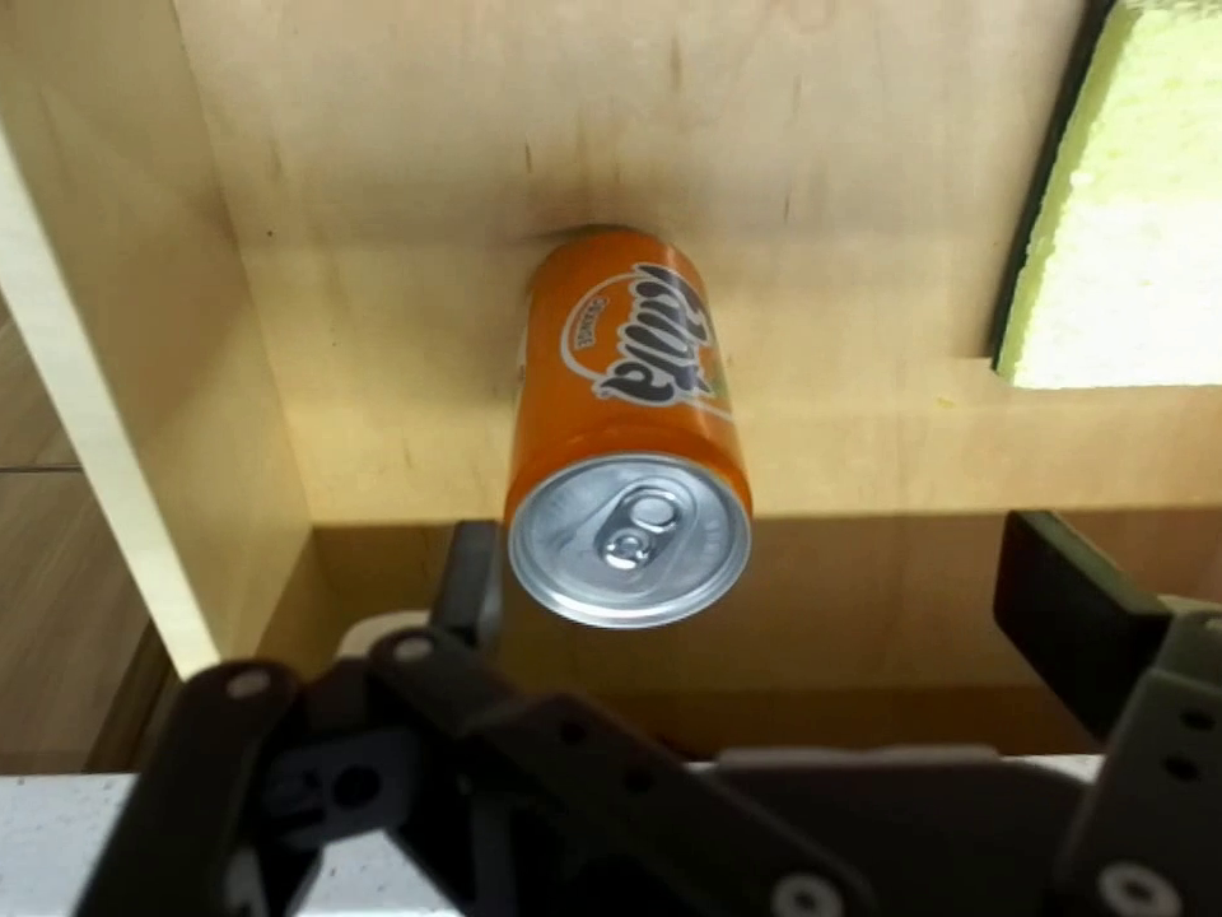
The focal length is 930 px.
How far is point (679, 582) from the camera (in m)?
0.212
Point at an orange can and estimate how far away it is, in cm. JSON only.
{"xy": [630, 414], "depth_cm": 20.1}
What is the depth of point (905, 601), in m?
0.368
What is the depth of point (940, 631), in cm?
37.8
